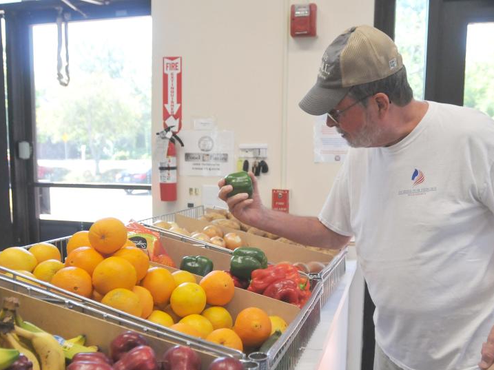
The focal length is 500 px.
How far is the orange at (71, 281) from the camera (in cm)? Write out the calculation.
Endpoints: (52, 276), (92, 290)
Actual size ≈ 11.4 cm
Size in the image = √((92 - 52)² + (290 - 276)²) = 42 px
Distance from the camera = focal length · actual size / size in the image = 500 · 11.4 / 42 = 135.7 cm
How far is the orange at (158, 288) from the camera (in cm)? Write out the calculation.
Endpoints: (148, 270), (169, 300)
Actual size ≈ 10.8 cm
Size in the image = √((169 - 148)² + (300 - 270)²) = 37 px
Distance from the camera = focal length · actual size / size in the image = 500 · 10.8 / 37 = 145.9 cm
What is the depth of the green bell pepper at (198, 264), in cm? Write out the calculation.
Endpoints: (182, 258), (213, 269)
Actual size ≈ 11.7 cm
Size in the image = √((213 - 182)² + (269 - 258)²) = 33 px
Distance from the camera = focal length · actual size / size in the image = 500 · 11.7 / 33 = 177.3 cm
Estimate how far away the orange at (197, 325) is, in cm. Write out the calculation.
Endpoints: (185, 316), (210, 332)
Actual size ≈ 8.0 cm
Size in the image = √((210 - 185)² + (332 - 316)²) = 30 px
Distance from the camera = focal length · actual size / size in the image = 500 · 8.0 / 30 = 133.3 cm
